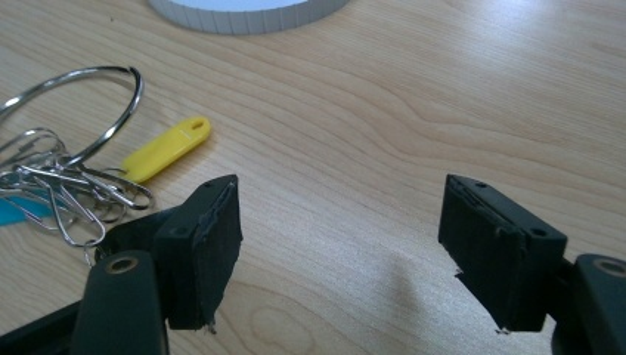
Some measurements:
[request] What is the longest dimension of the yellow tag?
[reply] 0.045 metres.
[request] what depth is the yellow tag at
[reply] About 0.151 metres from the camera.
